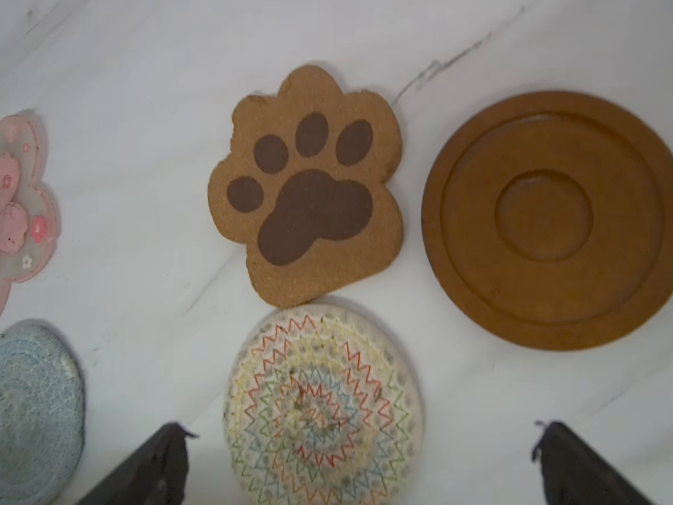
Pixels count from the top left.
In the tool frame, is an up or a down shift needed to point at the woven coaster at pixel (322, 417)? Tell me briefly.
Move the gripper down.
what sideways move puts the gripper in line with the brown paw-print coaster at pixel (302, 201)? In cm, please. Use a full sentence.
The left-right offset of the brown paw-print coaster at pixel (302, 201) with respect to the end effector is 2.8 cm to the left.
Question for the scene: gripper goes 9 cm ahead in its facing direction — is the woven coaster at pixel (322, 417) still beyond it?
no
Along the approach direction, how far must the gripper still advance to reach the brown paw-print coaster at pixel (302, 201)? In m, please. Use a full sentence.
The approach-axis offset between the TCP and the brown paw-print coaster at pixel (302, 201) is 0.131 m.
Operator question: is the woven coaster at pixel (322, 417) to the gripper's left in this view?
yes
